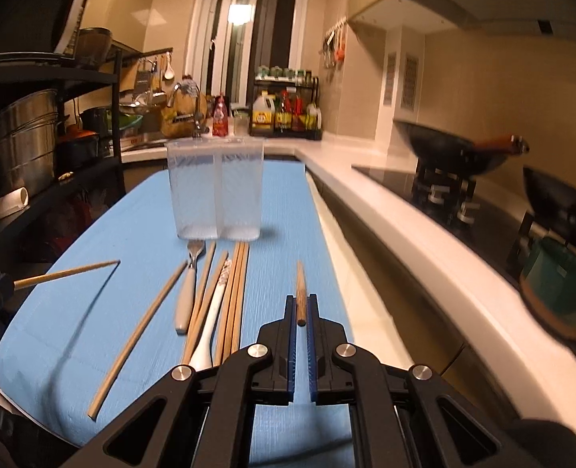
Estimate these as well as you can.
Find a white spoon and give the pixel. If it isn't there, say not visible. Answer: (210, 325)
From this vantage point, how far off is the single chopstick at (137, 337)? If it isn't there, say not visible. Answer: 19.6 cm
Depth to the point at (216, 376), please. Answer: 6.6 cm
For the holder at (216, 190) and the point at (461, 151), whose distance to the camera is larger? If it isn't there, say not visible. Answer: The point at (461, 151)
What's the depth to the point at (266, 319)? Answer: 24.0 cm
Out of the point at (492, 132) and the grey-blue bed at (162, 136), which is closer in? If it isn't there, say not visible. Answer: not visible
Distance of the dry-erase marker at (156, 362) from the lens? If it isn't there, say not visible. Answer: not visible
